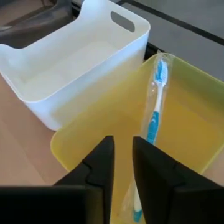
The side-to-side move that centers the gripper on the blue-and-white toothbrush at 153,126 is 1.7 inches to the right.
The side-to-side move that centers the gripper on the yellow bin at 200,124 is 4.5 inches to the right.
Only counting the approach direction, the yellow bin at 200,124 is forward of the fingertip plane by 5.8 inches.
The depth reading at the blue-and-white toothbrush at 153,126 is 9.1 inches.
